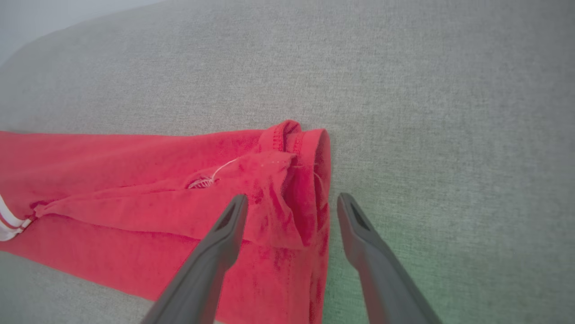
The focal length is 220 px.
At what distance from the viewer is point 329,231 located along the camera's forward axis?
0.436ft

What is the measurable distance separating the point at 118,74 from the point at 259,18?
7.00 inches

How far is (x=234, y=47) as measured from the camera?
0.726ft

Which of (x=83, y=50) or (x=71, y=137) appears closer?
(x=71, y=137)

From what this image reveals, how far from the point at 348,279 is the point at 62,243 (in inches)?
9.27

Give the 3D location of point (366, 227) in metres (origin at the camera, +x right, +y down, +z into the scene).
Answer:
(0.030, 0.025, 0.082)

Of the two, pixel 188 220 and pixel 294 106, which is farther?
pixel 294 106

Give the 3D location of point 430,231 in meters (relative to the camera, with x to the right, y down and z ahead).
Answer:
(0.081, 0.040, 0.122)

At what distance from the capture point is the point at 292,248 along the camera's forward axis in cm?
11.6

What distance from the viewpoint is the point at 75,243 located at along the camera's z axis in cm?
17.5

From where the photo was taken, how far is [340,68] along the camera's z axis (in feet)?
0.59

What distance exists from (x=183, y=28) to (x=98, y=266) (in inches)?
10.38

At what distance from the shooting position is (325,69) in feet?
0.60

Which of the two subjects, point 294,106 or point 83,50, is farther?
point 83,50

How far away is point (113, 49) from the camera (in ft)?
0.93

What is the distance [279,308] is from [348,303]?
39 millimetres

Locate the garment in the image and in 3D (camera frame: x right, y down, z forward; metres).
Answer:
(134, 180), at (-0.116, 0.015, 0.164)

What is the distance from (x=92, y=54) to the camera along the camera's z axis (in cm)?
29.4
